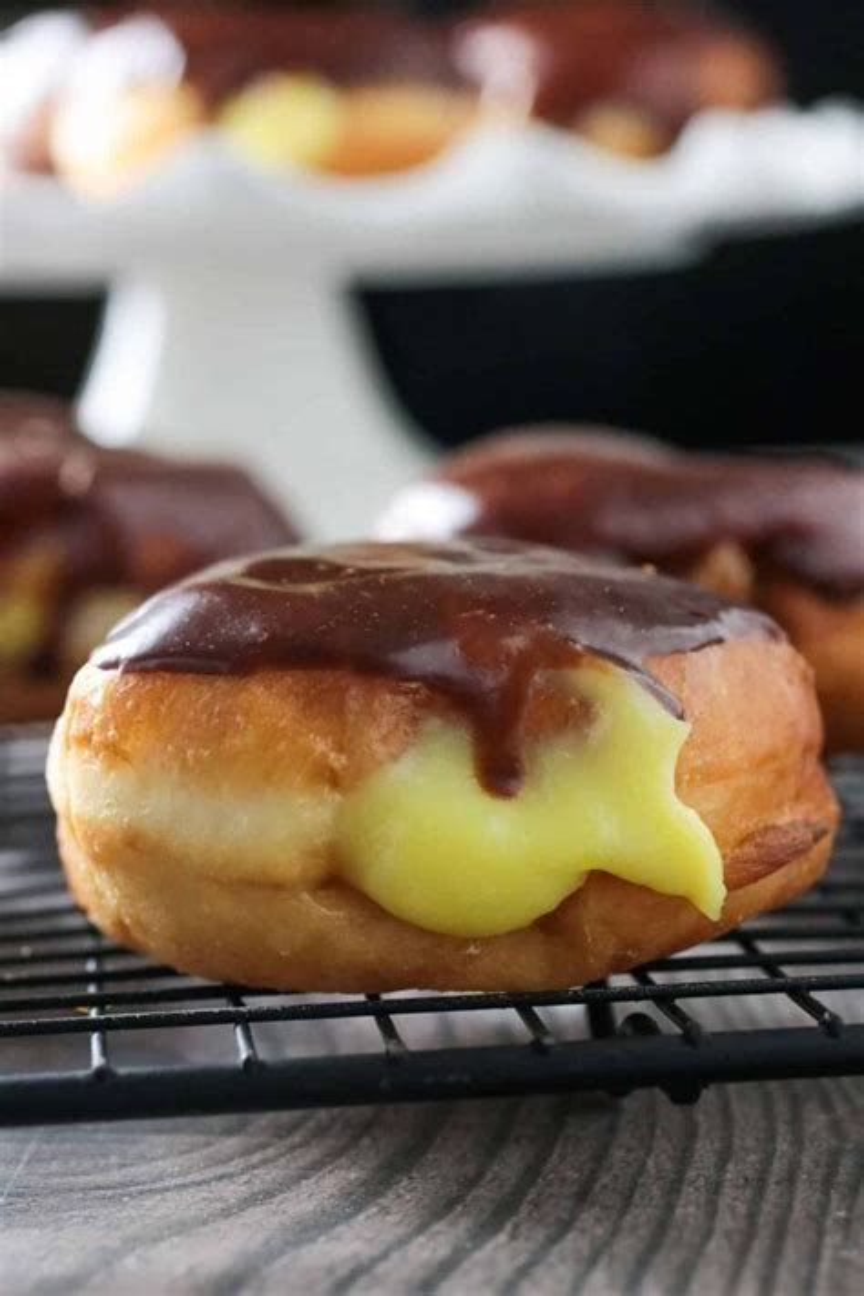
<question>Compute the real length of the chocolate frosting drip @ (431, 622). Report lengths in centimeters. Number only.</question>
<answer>7.5</answer>
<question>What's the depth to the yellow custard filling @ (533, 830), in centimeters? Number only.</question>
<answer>35.0</answer>
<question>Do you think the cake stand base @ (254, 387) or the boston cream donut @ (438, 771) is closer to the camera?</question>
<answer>boston cream donut</answer>
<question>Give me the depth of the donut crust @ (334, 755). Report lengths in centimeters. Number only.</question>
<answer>35.4</answer>
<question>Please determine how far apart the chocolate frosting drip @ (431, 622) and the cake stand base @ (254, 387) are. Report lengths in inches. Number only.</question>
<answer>15.7</answer>
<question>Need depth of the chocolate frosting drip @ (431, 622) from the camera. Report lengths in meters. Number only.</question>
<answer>0.357</answer>
